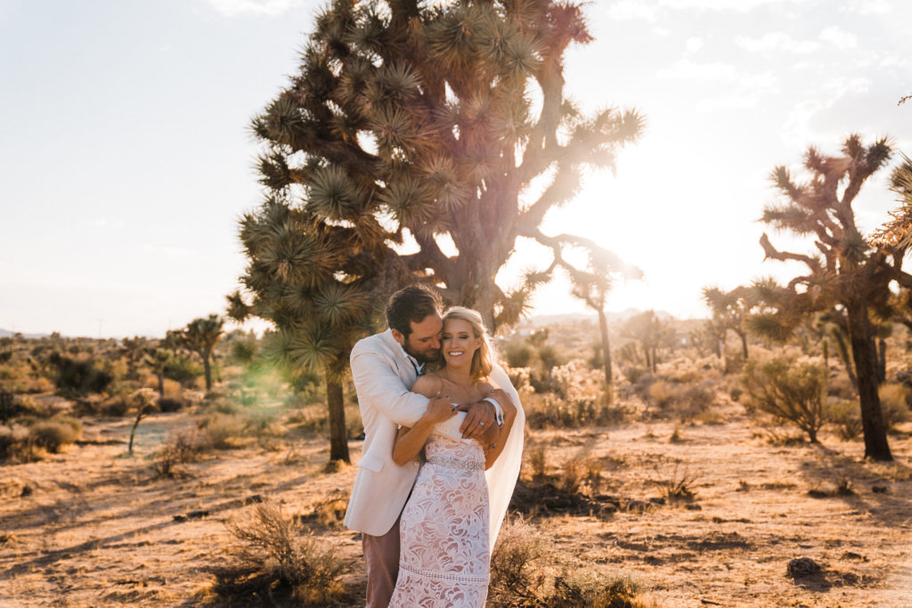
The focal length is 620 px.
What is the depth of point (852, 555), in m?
5.72
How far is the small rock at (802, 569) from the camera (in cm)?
525.8
